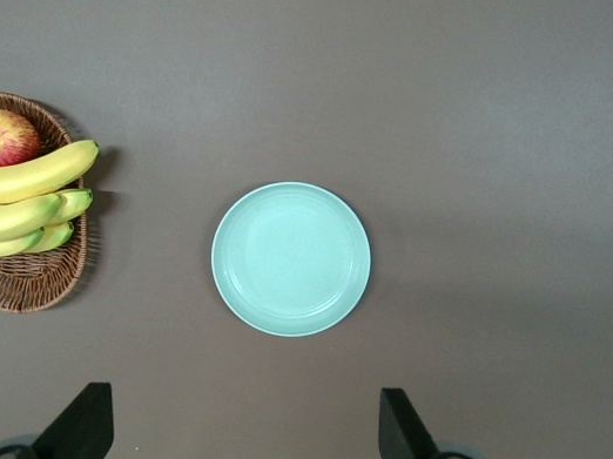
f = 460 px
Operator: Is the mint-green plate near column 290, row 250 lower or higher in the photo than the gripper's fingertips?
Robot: higher
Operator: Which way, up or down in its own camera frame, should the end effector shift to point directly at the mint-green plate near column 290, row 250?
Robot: up
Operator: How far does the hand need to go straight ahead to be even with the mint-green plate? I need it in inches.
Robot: 16.8 in
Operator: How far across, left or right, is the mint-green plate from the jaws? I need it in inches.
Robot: 1.2 in right
